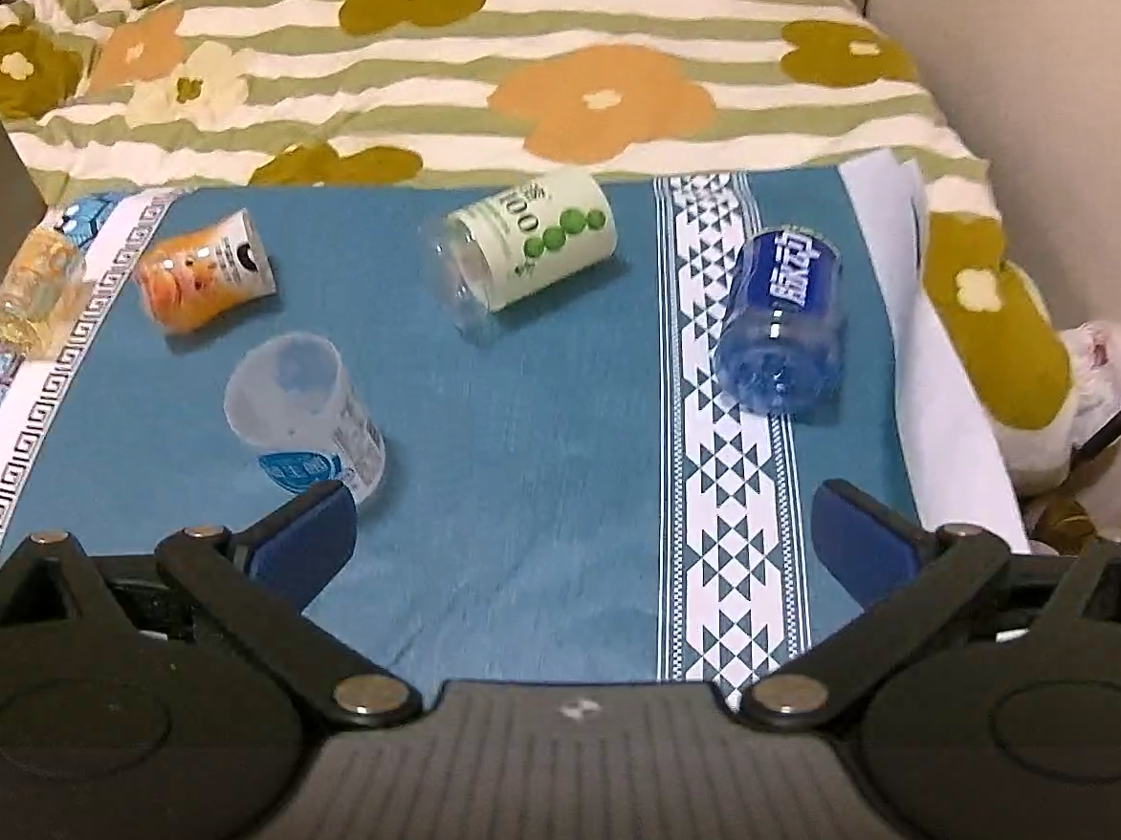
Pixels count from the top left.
Question: Which direction, right or left, would you tug the blue cup near (785, 319) to get it nearer the middle of the image?
1: right
2: left
Answer: 2

Question: Starting your eye at the green cup near (525, 252) in the image and moving it to the blue cup near (785, 319), does your gaze move left or right?
1: right
2: left
Answer: 1

Question: The yellowish cup near (34, 286) would fall on which page of a book spread, right or left, if the image is printed mirrored?
1: left
2: right
Answer: 2

Question: Once the image is turned upside down by a half-turn rotation, is the yellowish cup near (34, 286) on the right or left of the green cup near (525, 252)?
1: left
2: right
Answer: 2

